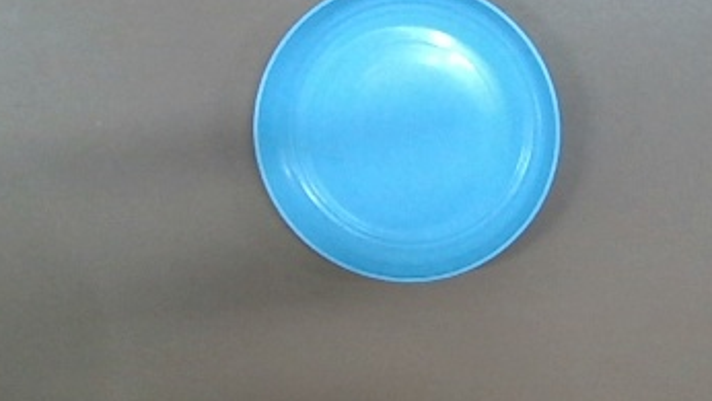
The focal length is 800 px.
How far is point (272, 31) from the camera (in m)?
0.529
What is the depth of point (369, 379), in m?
0.561
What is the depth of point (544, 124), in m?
0.514
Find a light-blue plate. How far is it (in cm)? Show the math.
Position in the image: (406, 114)
Opposite edges: (265, 177), (550, 82)
Size in the image = sqrt((550 - 265)**2 + (177 - 82)**2) = 300 px
Actual size ~ 19.7 cm
Depth = focal length * actual size / size in the image = 800 * 19.7 / 300 = 52.5 cm
